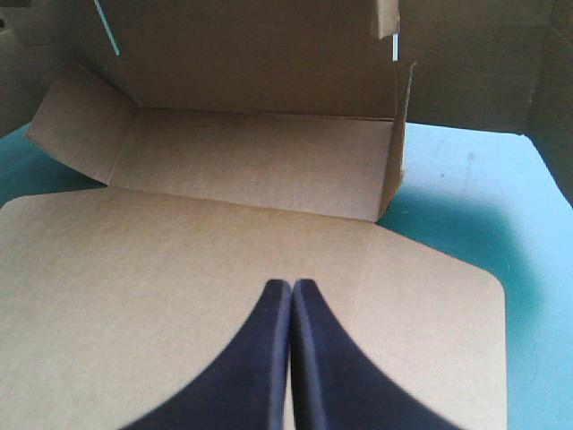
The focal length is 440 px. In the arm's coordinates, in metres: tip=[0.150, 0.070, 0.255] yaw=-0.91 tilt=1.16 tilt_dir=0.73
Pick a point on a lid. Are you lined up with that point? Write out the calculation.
Lid: pixel (135, 268)
Going straight down, the gripper lands: below the picture
Offset right in the picture ≈ -0.147 m
Offset up in the picture ≈ 0.148 m
Picture right, in the arm's axes = (cos(yaw), sin(yaw)) = (cos(-0.91), sin(-0.91)) = (0.614, -0.790)
Picture up, in the arm's axes = (-sin(yaw), cos(yaw)) = (0.790, 0.614)
Move = offset right × picture right + offset up × picture up = -0.147 × (0.614, -0.790) + 0.148 × (0.790, 0.614) = (0.027, 0.207) m
Target = tip + move = (0.150, 0.070) + (0.027, 0.207) = (0.177, 0.277) m
Length of the move = √(0.027² + 0.207²) = 0.209 m
Lined up (within 0.02 m)? 0.209 ≥ 0.02, so no
